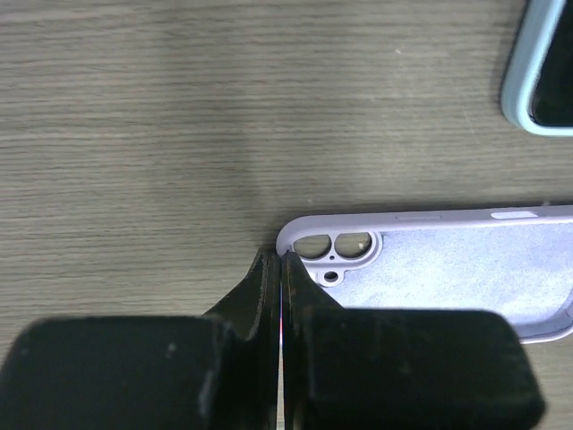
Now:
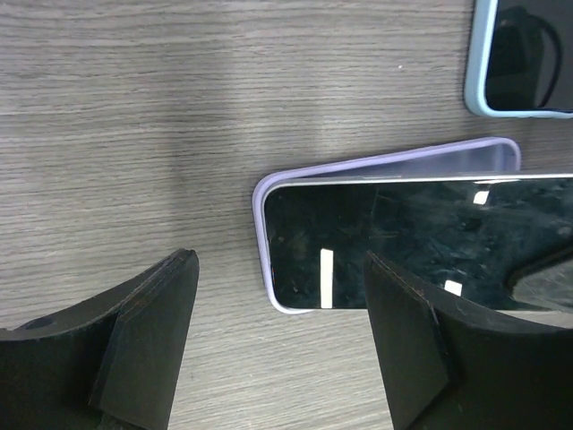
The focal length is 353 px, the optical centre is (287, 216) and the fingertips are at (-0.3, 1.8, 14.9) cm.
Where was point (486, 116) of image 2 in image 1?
[527, 131]
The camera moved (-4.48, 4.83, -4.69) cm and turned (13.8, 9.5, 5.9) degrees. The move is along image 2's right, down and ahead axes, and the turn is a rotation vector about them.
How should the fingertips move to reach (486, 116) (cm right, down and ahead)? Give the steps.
Match in image 1: (527, 131)
Lens distortion: small
Corrected for the turn = (527, 131) rotated by (-13.8, -9.5, -5.9) degrees = (439, 203)
Shift in y = 203 − 116 = 87 px
Pixels from centre = 203 − 216 = -13 px
Depth = (focal length × move down − pixels from centre × move ahead) ÷ shift = (353 × 4.83 − (-13) × (-4.69)) ÷ 87 = (1704.99 − 60.97) ÷ 87 = 1644.02 ÷ 87 = 18.9 cm
Right of the camera ≈ 10.8 cm
Down from the camera ≈ -5.5 cm
Offset = (right, down, depth) − fingertips = (10.8, -5.5, 18.9) − (-0.3, 1.8, 14.9) = (11.1, -7.3, 4.0) cm
Between the fingers? no
